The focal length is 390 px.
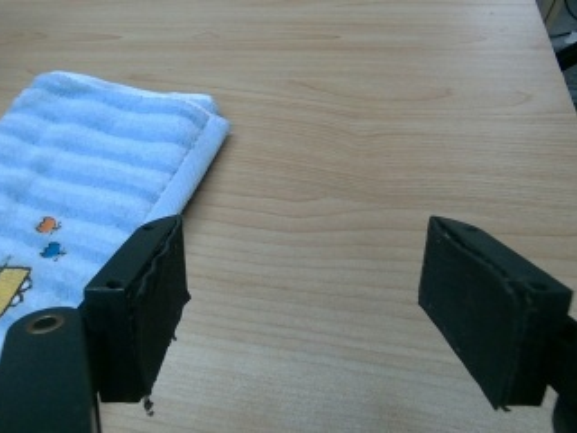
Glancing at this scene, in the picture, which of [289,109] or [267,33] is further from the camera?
[267,33]

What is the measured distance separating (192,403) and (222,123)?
0.464 ft

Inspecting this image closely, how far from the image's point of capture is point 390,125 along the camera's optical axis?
0.222 metres

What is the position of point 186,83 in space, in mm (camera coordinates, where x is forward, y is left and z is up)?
(261, 69, 90)

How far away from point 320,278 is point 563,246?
0.336 feet

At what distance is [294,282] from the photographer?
0.543 ft

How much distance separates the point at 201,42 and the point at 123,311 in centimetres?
27.5

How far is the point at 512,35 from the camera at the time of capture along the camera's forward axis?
0.877ft

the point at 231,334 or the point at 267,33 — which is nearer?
the point at 231,334

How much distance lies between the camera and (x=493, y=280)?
2.93 inches

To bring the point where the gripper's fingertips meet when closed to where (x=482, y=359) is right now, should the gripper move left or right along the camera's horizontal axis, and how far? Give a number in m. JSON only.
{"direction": "right", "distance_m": 0.035}

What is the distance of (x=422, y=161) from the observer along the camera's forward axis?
0.203 m

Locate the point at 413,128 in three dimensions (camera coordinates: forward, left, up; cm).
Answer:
(21.8, -6.8, 4.8)

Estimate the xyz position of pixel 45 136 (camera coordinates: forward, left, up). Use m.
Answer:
(0.210, 0.134, 0.045)

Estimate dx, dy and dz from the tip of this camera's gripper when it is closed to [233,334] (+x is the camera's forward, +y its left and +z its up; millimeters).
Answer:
(40, 25, -40)

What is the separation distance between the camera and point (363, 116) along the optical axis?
227mm

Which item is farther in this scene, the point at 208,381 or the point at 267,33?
the point at 267,33

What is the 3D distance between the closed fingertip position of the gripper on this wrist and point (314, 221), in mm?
73

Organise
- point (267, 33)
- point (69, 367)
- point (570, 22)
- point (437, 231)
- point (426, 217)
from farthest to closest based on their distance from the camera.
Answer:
point (570, 22) → point (267, 33) → point (426, 217) → point (437, 231) → point (69, 367)

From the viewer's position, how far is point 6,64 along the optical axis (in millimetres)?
298

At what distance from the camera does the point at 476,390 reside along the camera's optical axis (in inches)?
5.36

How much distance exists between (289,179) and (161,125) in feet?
0.244

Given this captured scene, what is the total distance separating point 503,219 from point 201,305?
0.138m

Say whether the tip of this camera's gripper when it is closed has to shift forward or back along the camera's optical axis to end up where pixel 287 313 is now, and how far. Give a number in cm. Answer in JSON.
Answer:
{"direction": "forward", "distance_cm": 4.5}

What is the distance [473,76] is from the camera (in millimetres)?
243

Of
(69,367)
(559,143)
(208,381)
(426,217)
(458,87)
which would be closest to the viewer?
(69,367)

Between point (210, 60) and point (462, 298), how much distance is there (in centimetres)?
24.9
